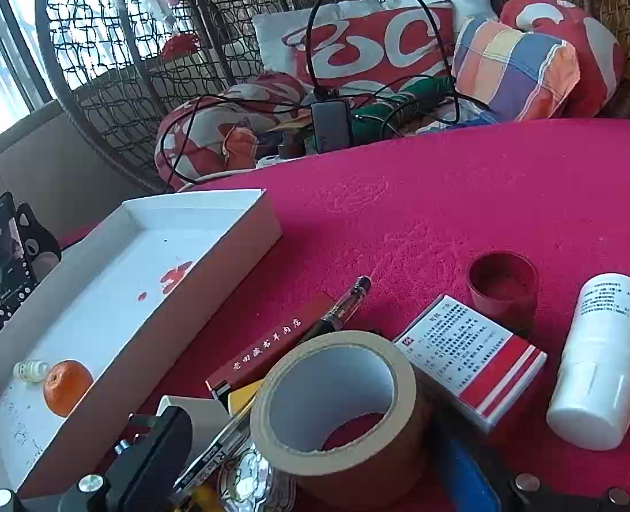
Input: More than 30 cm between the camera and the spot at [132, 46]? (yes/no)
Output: yes
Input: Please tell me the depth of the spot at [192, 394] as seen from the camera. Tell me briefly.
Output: Looking through the camera, the spot at [192, 394] is about 17.8 cm away.
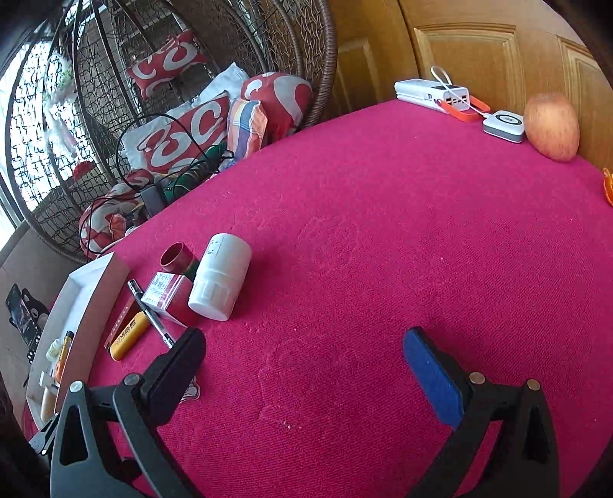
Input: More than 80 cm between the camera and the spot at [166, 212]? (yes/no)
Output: no
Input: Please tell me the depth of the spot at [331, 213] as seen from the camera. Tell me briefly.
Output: Looking through the camera, the spot at [331, 213] is about 20.3 cm away.
